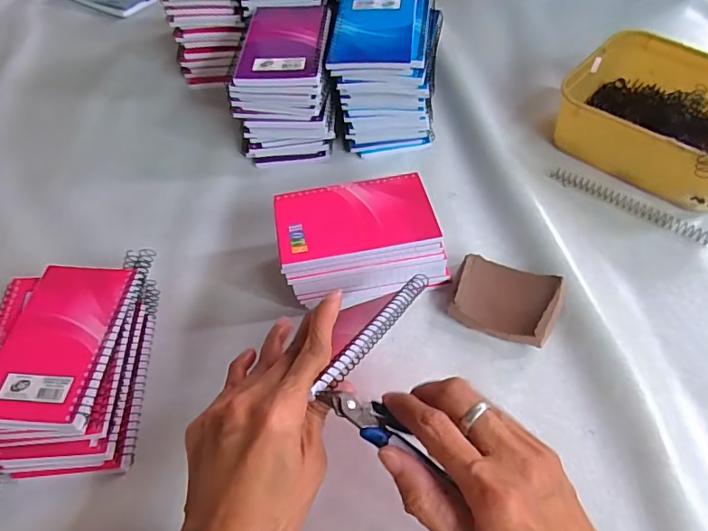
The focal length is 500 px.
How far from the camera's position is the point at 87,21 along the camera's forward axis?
76.5 cm

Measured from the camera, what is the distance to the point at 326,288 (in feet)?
1.373

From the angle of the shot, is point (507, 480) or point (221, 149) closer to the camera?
point (507, 480)

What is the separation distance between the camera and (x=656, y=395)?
38.3cm

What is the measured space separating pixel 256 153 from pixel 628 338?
40.9 cm

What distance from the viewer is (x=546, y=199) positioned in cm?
50.7

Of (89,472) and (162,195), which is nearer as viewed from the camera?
(89,472)

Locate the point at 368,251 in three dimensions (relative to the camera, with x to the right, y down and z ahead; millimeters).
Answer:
(12, -11, 407)

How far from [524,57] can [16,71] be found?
0.697m

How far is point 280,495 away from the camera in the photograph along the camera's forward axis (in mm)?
241

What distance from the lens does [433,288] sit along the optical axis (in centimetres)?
45.3

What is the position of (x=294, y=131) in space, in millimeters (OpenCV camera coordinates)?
(-63, -142, 532)

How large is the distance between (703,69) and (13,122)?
80.8 cm

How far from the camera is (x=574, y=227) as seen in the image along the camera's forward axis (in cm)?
48.2

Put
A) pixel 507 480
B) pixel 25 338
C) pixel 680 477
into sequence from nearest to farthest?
pixel 507 480 → pixel 680 477 → pixel 25 338

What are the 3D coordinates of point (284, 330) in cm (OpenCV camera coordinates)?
(-4.7, 4.4, 33.5)

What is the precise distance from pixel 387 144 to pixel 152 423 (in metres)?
0.373

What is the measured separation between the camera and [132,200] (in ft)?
1.771

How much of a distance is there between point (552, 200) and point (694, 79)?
0.238 metres

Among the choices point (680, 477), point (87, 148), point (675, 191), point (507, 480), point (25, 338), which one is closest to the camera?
point (507, 480)

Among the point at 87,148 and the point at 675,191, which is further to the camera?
the point at 87,148

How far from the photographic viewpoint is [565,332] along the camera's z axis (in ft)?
1.375

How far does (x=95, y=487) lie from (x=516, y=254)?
392 mm
